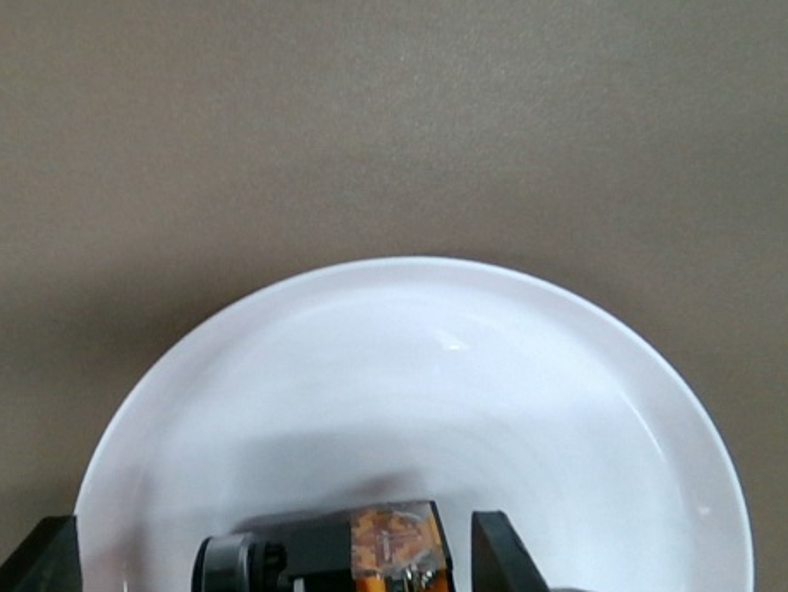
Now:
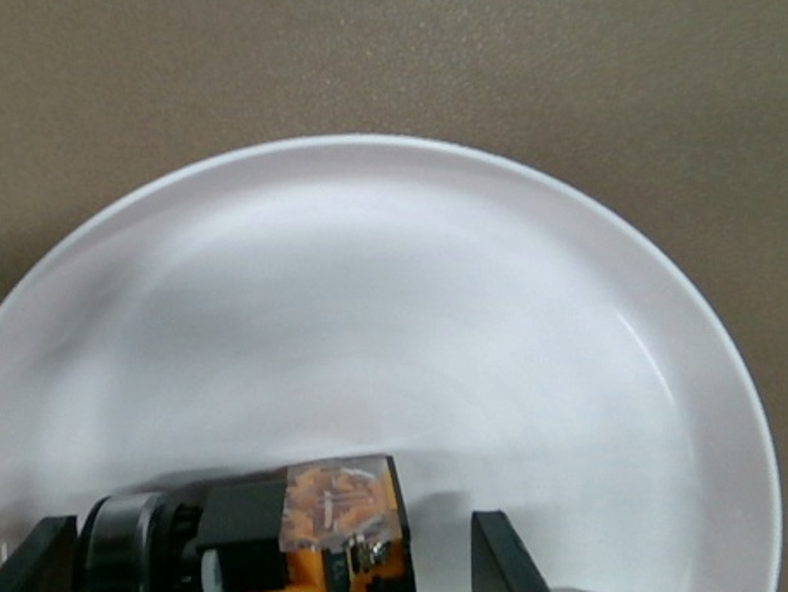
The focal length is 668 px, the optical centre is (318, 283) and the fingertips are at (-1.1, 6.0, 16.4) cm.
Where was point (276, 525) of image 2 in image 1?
[347, 559]
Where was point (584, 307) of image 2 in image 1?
[581, 374]
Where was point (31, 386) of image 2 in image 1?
[149, 448]
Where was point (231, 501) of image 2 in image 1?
[309, 539]
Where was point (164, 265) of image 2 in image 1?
[250, 353]
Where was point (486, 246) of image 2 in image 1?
[502, 330]
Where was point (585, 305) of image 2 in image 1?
[582, 372]
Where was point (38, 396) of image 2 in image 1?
[154, 456]
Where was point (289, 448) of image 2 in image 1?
[352, 494]
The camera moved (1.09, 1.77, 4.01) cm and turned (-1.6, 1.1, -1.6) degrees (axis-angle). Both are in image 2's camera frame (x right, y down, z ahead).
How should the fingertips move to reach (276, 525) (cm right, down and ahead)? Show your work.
In image 1: (347, 559)
Lens distortion: small
With the camera's turn undone = (347, 559) rotated by (1.6, -1.1, 1.6) degrees = (327, 538)
Shift in x = 327 − 276 = 51 px
Pixels from centre = 327 − 318 = 9 px
Depth = (focal length × move right − pixels from centre × move ahead) ÷ shift = (668 × 1.09 − 9 × 4.01) ÷ 51 = (728.12 − 36.09) ÷ 51 = 692.03 ÷ 51 = 13.6 cm
Right of the camera = (x − centre x) × depth ÷ focal length = (276 − 318) × 13.6 ÷ 668 = -0.9 cm
Down from the camera = (y − centre y) × depth ÷ focal length = (525 − 283) × 13.6 ÷ 668 = 4.9 cm
From the fingertips = (right, down, depth) − fingertips = (-0.9, 4.9, 13.6) − (-1.1, 6.0, 16.4) = (0.2, -1.1, -2.8) cm
Between the fingers? maybe
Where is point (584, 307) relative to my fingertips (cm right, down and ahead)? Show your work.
In image 1: (581, 374)
Lens distortion: small
With the camera's turn undone = (581, 374) rotated by (1.6, -1.1, 1.6) degrees = (563, 362)
Shift in y = 362 − 307 = 55 px
Pixels from centre = 362 − 283 = 79 px
Depth = (focal length × move down − pixels from centre × move ahead) ÷ shift = (668 × 1.77 − 79 × 4.01) ÷ 55 = (1182.36 − 316.79) ÷ 55 = 865.57 ÷ 55 = 15.7 cm
Right of the camera = (x − centre x) × depth ÷ focal length = (584 − 318) × 15.7 ÷ 668 = 6.3 cm
Down from the camera = (y − centre y) × depth ÷ focal length = (307 − 283) × 15.7 ÷ 668 = 0.6 cm
From the fingertips = (right, down, depth) − fingertips = (6.3, 0.6, 15.7) − (-1.1, 6.0, 16.4) = (7.4, -5.4, -0.7) cm
Between the fingers? no
